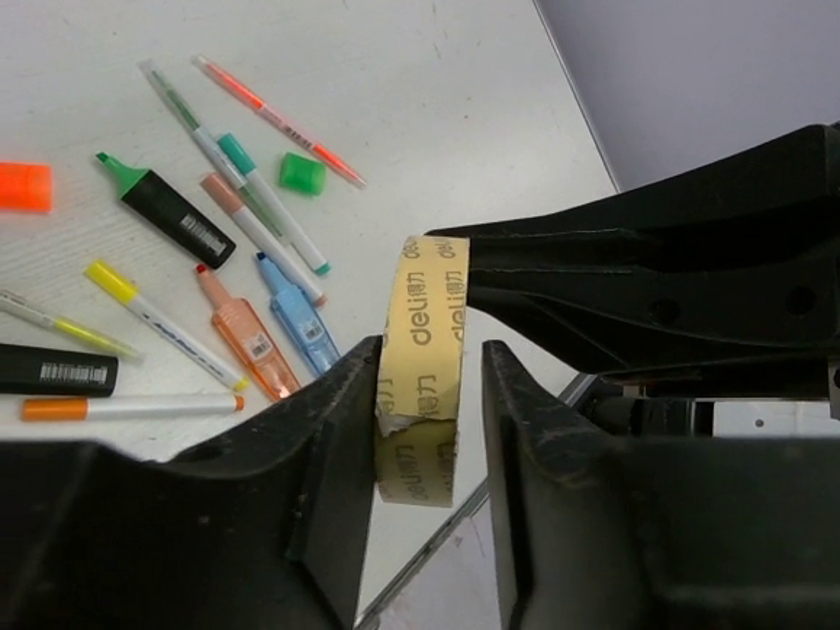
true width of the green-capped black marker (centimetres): 3
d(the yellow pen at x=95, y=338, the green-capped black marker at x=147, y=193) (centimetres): 10
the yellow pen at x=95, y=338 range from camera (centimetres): 34
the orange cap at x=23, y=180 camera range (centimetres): 32
